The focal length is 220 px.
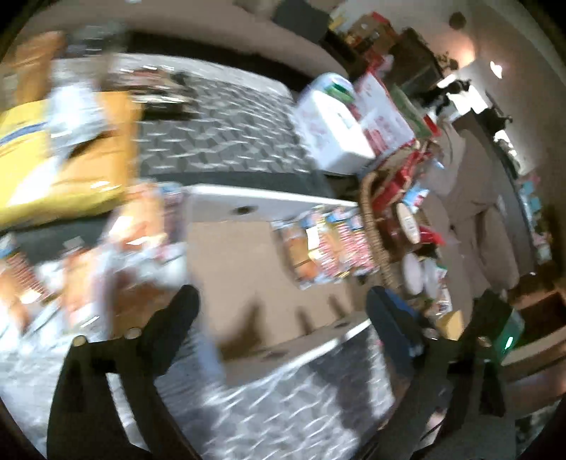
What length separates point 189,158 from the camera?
26.9 centimetres

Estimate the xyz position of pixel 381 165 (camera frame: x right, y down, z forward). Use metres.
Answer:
(0.218, -0.136, 0.428)

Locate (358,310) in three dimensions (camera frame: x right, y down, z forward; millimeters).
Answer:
(126, 135, 324)

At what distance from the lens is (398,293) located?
311 mm

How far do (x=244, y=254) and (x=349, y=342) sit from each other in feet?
0.721

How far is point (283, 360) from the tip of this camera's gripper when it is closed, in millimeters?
106

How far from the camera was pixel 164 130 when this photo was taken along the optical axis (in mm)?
260

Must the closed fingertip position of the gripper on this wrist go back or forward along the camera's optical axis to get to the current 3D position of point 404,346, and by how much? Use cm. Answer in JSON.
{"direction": "back", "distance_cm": 6.4}

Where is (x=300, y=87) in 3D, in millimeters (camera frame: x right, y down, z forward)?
(105, -771, 1013)

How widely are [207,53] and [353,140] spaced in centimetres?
74.0

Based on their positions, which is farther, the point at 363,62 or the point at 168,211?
the point at 363,62

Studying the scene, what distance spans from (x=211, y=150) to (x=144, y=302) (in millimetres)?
230

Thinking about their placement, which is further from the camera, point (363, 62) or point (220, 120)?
point (363, 62)

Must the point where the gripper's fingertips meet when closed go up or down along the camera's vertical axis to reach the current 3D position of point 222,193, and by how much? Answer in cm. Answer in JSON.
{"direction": "up", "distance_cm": 6.8}

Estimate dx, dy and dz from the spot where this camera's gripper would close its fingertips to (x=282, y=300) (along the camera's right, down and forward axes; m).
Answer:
(0.002, 0.058, 0.139)

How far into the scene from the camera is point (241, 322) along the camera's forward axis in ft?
0.747

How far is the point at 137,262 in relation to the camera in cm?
16.9

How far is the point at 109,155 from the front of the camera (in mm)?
148

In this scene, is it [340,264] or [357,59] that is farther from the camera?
[357,59]

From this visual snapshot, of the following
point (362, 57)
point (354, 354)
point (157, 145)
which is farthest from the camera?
point (362, 57)

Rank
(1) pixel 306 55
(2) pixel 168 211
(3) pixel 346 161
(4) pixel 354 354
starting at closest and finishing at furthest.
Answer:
1. (2) pixel 168 211
2. (4) pixel 354 354
3. (3) pixel 346 161
4. (1) pixel 306 55

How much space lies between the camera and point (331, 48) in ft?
3.646

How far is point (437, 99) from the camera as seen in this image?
185.1 centimetres

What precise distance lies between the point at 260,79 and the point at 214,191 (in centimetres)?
42.9

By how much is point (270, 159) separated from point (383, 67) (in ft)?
6.855

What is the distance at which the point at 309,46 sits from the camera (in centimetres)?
90.8

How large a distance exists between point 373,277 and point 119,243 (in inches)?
12.96
